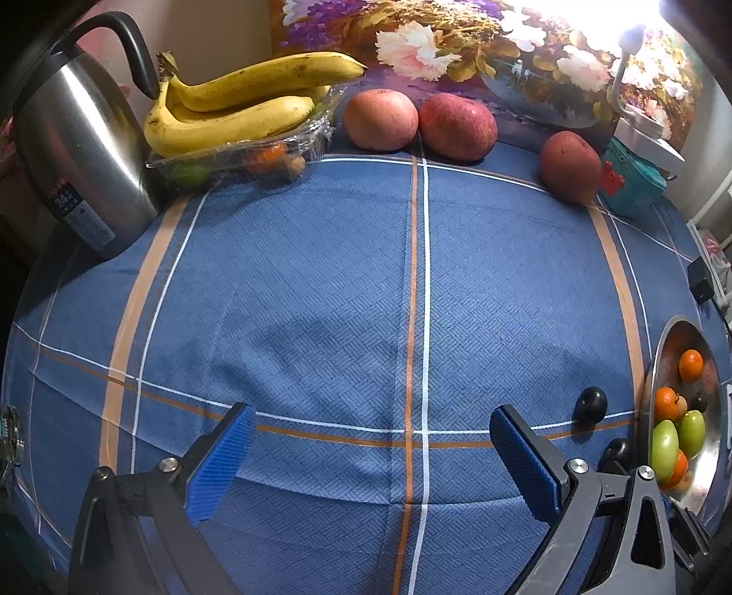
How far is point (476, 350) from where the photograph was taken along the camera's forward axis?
6.64 inches

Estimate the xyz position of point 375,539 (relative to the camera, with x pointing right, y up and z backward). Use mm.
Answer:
(3, -124, -125)

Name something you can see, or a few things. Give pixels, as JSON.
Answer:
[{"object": "kettle", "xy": [78, 151]}, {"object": "steel bowl", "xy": [659, 366]}]

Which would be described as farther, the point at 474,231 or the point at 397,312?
the point at 474,231

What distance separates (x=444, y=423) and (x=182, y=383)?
0.171 metres

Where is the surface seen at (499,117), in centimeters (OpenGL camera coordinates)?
(15.2, 24.1, -23.9)

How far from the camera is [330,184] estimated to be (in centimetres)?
21.9

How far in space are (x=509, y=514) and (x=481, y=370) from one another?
0.097 meters

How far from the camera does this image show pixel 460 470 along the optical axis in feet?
0.465

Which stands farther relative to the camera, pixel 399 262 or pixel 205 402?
pixel 399 262

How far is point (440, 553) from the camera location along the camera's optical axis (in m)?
0.121

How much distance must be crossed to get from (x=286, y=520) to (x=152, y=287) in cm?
20.4

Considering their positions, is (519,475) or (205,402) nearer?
(519,475)

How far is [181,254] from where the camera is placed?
0.194 m

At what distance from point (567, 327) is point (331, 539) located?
21.7 centimetres

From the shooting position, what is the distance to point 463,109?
194 mm

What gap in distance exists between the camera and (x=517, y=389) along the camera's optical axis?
0.160m

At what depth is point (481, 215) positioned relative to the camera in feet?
0.690
